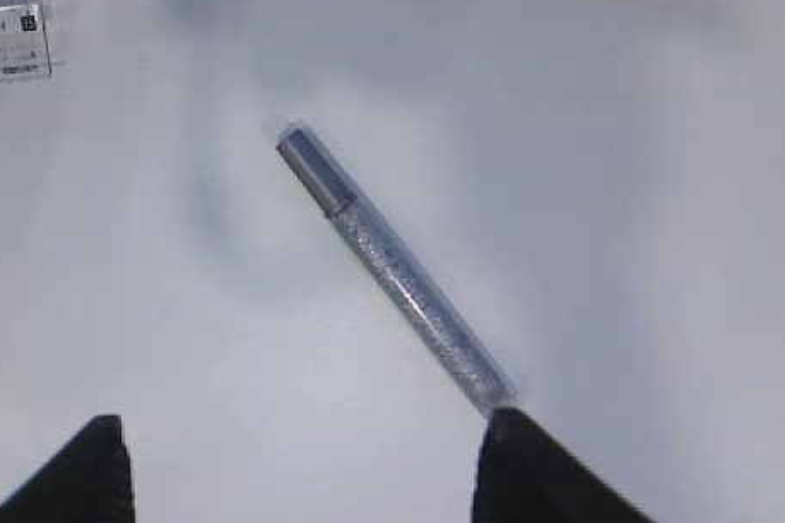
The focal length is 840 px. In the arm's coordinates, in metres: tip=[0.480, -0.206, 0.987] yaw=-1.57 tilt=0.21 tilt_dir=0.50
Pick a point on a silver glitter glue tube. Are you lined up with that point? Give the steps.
Silver glitter glue tube: pixel (361, 224)
Where the gripper would land: (339, 208)
Offset right in the image ~ 0.008 m
Offset up in the image ~ -0.006 m
Image right, in the arm's axes = (cos(yaw), sin(yaw)) = (cos(-1.57), sin(-1.57)) = (0.001, -1.000)
Image up, in the arm's axes = (-sin(yaw), cos(yaw)) = (1.000, 0.001)
Move = offset right * image right + offset up * image up = 0.008 * (0.001, -1.000) + (-0.006) * (1.000, 0.001) = (-0.006, -0.008) m
Target = tip + move = (0.480, -0.206) + (-0.006, -0.008) = (0.474, -0.214) m
Length of the move = sqrt((-0.006)**2 + (-0.008)**2) = 0.010 m
Lined up (within 0.02 m)? 0.010 < 0.02, so yes
